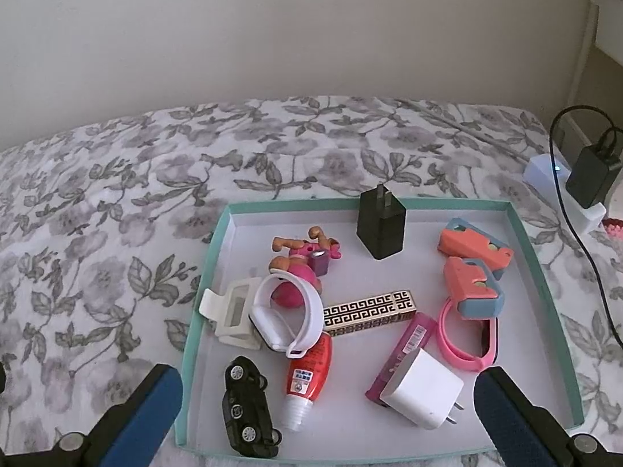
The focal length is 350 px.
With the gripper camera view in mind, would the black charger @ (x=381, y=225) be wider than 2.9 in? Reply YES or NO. NO
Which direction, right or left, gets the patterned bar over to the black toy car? Left
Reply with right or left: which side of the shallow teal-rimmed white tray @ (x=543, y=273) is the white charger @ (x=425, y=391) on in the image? Left
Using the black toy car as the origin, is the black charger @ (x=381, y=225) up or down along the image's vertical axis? Up
